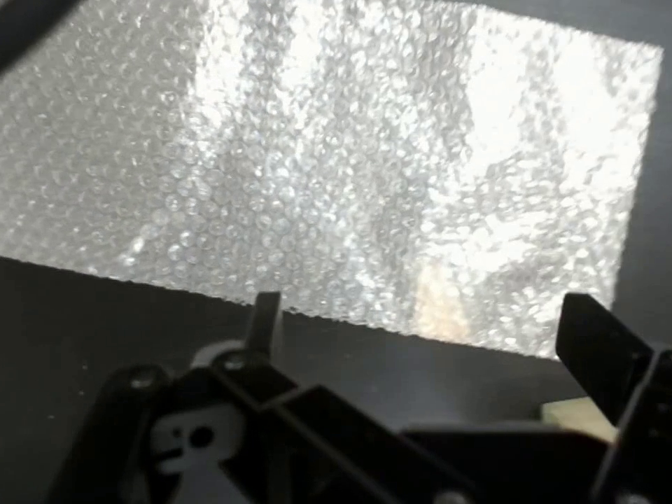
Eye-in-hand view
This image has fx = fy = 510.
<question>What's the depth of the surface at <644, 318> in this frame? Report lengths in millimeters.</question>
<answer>Depth: 363 mm.</answer>
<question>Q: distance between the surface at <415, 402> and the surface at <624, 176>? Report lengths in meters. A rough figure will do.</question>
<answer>About 0.21 m apart.</answer>
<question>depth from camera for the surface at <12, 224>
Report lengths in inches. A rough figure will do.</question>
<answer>It's 13 in away.</answer>
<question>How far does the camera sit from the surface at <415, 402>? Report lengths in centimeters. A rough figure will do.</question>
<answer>Maybe 35 cm.</answer>
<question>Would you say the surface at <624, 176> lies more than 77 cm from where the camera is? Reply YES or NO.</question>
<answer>NO</answer>
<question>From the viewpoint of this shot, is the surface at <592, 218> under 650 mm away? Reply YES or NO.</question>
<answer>YES</answer>
